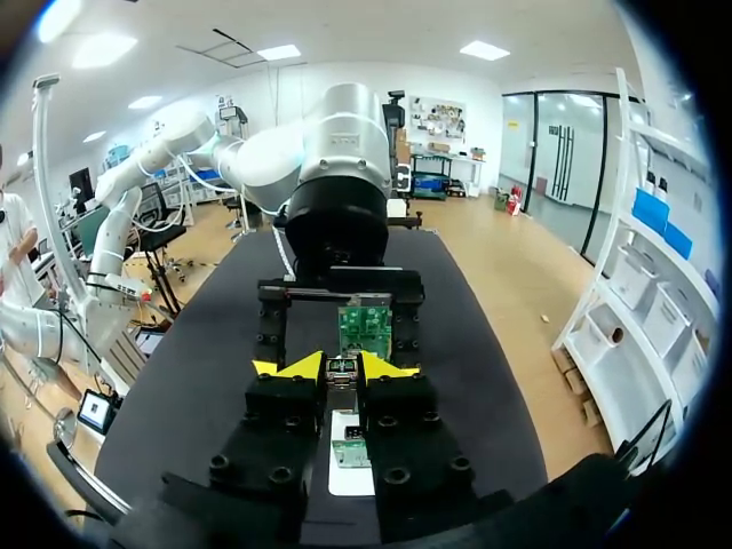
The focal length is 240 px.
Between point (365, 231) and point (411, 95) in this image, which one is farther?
point (411, 95)

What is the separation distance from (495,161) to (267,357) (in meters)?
5.110

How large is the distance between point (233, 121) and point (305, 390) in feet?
15.214

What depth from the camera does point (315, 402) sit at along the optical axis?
0.074 m

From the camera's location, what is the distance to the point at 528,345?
1164 mm

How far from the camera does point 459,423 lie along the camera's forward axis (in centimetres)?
25.9

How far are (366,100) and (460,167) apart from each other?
4489 mm

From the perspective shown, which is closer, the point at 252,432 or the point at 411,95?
the point at 252,432

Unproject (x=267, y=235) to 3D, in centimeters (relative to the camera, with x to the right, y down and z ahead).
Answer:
(-29.5, -11.2, 80.9)

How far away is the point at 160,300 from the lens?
1.634m

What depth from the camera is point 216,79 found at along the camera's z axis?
293.3cm

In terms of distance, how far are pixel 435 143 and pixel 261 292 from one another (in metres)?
4.450

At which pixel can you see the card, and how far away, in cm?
(366, 326), 28.1 cm

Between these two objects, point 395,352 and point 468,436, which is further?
point 468,436

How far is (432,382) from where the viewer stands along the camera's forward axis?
0.326 metres

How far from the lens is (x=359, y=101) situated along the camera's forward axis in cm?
22.5

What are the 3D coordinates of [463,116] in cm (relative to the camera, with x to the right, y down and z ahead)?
(203.7, -273.4, 340.5)

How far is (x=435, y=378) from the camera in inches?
13.12

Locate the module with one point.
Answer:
(341, 371)
